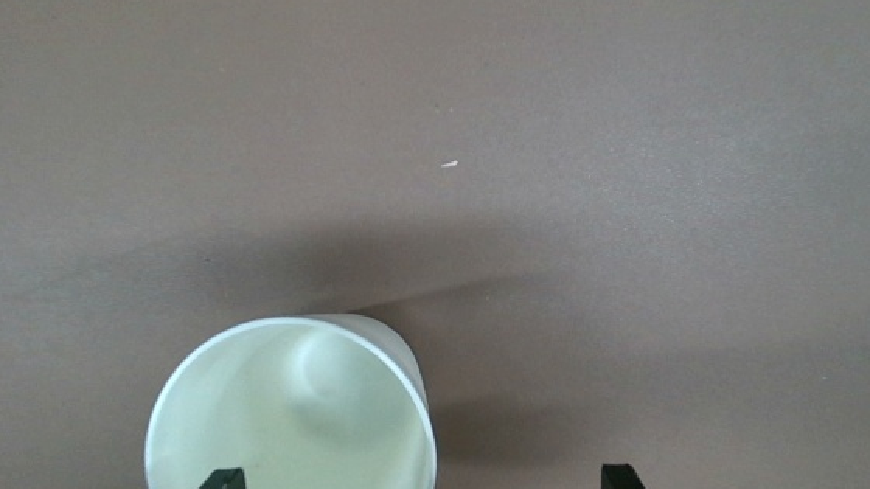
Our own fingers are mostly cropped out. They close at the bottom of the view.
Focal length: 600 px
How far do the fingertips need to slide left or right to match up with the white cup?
48 mm to the left

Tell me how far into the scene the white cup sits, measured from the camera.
Around 233 mm

